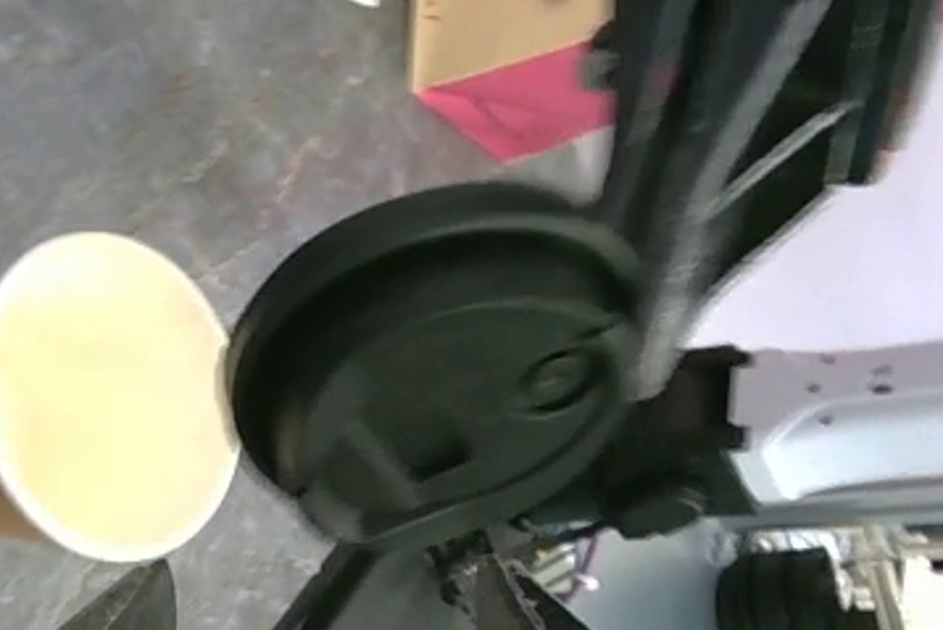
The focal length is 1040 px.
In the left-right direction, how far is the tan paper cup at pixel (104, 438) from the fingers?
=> Left 7 cm
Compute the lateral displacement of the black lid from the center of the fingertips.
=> Right 2 cm
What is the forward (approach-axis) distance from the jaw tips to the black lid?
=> ~5 cm
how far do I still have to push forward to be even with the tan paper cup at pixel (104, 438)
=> ~14 cm
